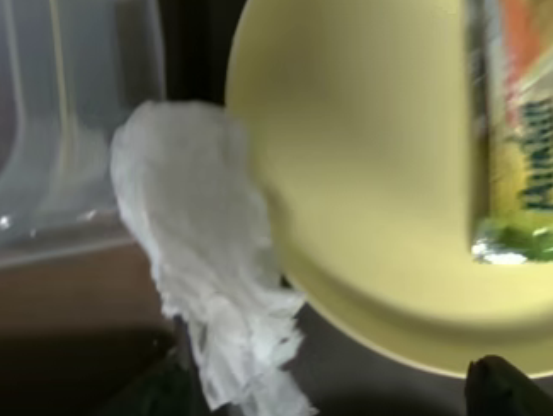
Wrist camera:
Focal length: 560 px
<question>To move the white tissue away from the middle of the image, do I slide it left or right?</question>
<answer>Left</answer>
<question>Does a leftward nudge carry the white tissue toward the centre or away from the centre of the image?</question>
<answer>Away from the centre</answer>
